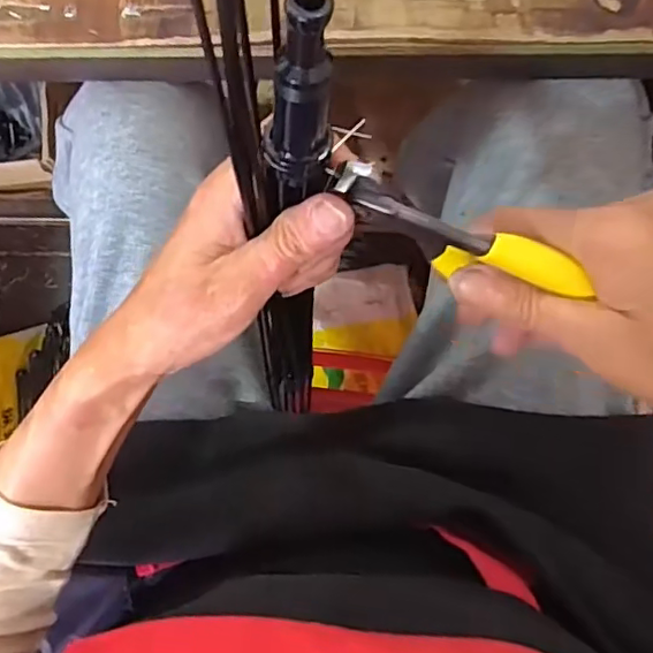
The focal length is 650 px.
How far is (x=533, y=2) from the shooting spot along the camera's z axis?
14.31 inches

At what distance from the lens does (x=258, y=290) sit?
0.252 metres

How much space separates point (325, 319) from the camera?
1083 millimetres

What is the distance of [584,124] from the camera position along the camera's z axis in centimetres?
40.7

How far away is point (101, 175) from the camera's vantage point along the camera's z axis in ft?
1.316

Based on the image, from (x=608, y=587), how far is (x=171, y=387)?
30.7 centimetres

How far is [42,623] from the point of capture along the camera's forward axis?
35.5cm

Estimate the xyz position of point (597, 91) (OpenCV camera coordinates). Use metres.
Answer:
(0.162, -0.146, 0.405)

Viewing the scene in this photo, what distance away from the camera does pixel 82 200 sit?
41.4 cm

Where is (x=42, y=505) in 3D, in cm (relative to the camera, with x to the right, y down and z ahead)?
(-14.0, 8.5, 31.0)

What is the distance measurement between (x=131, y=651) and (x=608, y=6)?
0.393 m

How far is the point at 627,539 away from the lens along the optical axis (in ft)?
1.540

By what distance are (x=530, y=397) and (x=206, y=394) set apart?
8.53 inches

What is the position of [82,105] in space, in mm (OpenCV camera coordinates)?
(-166, -150, 408)

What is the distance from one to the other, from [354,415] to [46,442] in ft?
0.722

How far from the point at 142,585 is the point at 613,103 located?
422 millimetres

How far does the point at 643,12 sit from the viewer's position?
364mm
